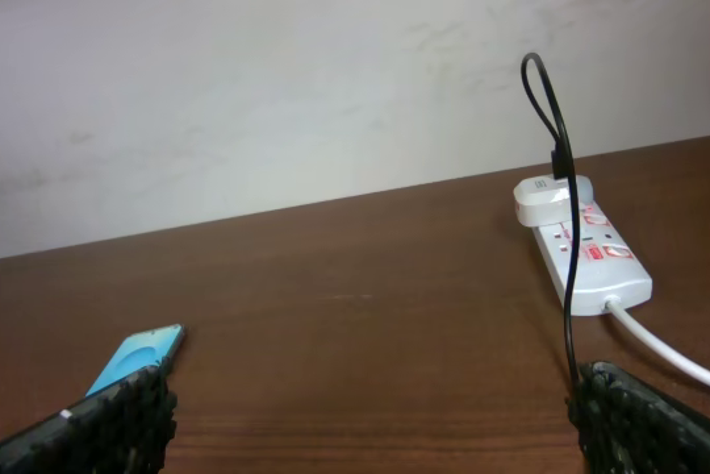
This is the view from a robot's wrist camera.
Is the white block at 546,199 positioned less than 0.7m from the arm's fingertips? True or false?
true

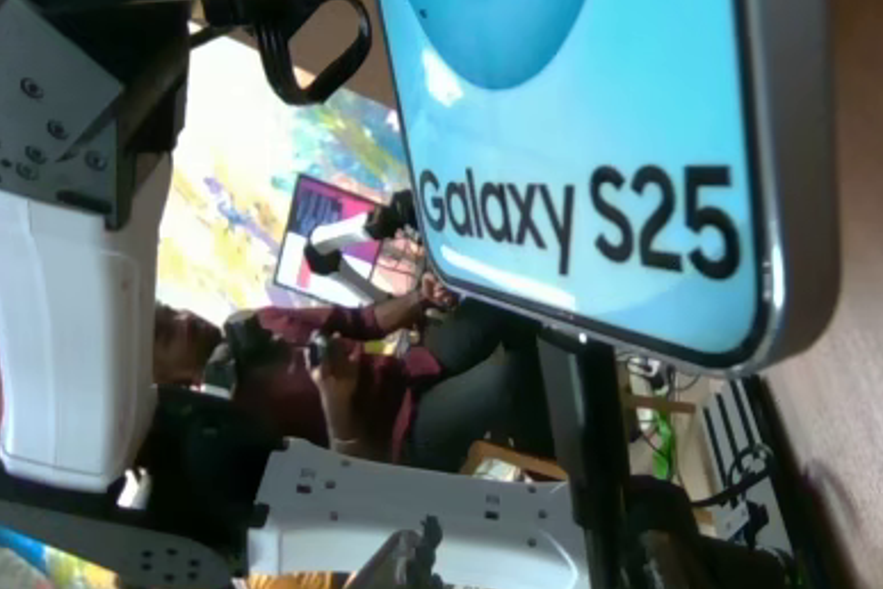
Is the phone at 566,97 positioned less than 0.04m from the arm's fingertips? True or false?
false

